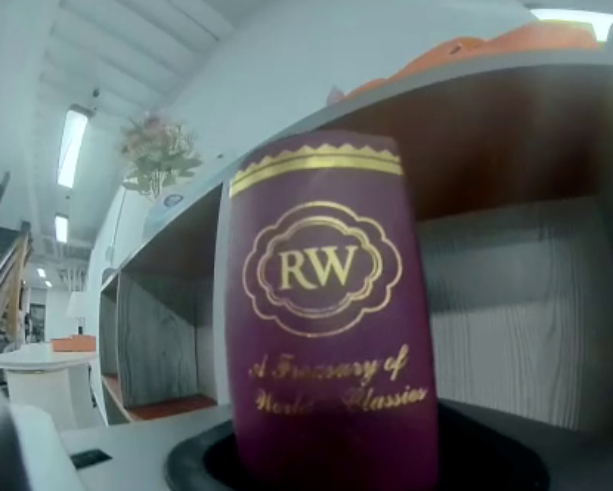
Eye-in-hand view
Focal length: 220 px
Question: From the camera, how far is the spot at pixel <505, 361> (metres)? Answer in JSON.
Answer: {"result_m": 0.109}

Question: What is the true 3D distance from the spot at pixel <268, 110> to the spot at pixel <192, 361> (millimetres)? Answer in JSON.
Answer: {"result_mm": 468}

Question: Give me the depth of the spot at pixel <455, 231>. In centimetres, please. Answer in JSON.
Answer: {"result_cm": 16.1}

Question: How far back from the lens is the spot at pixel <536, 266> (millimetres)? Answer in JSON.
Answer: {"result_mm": 114}

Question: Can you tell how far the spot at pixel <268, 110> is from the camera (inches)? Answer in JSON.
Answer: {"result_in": 16.1}

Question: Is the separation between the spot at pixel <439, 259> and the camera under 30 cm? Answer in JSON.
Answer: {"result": true}

